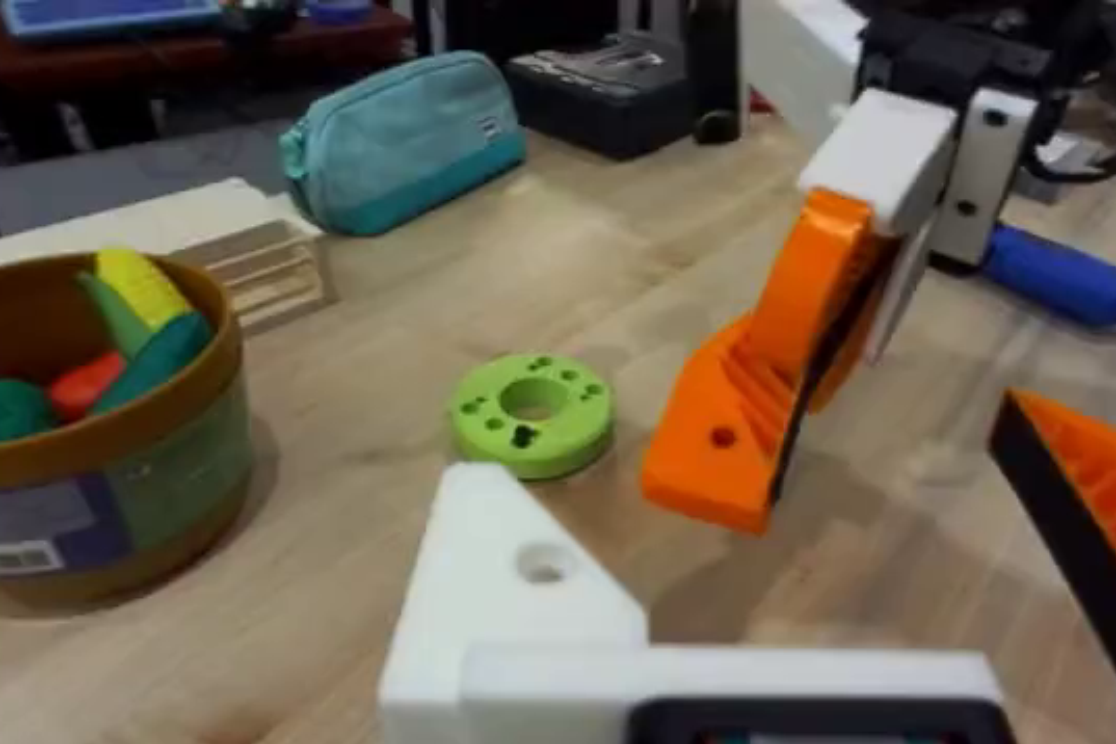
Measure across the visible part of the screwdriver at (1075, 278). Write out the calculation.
Physical size: about 4.5 cm
Opposite edges: (1061, 312), (1086, 255)
Size in pixels = sqrt((1086 - 1061)^2 + (312 - 255)^2) = 62 px
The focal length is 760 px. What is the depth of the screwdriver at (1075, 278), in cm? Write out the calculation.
Depth = focal length * physical size / size in pixels = 760 * 4.5 / 62 = 55.2 cm
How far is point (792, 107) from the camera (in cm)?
33.3
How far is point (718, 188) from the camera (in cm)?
70.9
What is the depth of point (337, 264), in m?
0.550
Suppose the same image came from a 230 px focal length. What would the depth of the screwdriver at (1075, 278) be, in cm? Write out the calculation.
Depth = focal length * physical size / size in pixels = 230 * 4.5 / 62 = 16.7 cm
